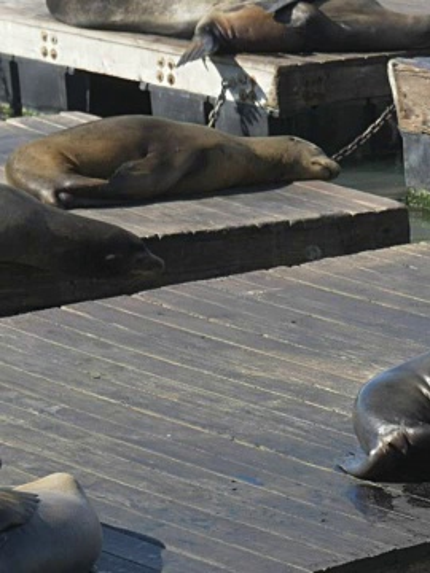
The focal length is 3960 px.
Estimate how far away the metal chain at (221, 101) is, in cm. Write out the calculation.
Edges: (229, 80), (209, 127)
Real size ≈ 25.0 cm
Apparent size = √((229 - 209)² + (127 - 80)²) = 51 px
Depth = focal length · real size / apparent size = 3960 · 25.0 / 51 = 1941.2 cm
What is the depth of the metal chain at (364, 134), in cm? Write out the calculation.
Edges: (335, 161), (395, 108)
Real size ≈ 37.9 cm
Apparent size = √((395 - 335)² + (161 - 108)²) = 80 px
Depth = focal length · real size / apparent size = 3960 · 37.9 / 80 = 1876.0 cm
